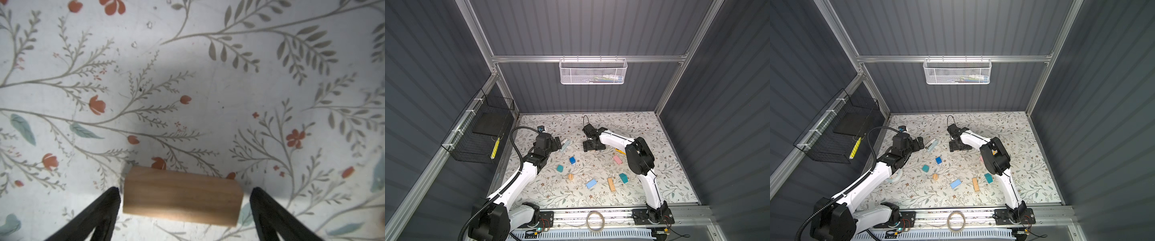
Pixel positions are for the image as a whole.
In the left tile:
From the end effector fingertips to the tan block near <183, 196> it is 1.1 centimetres.
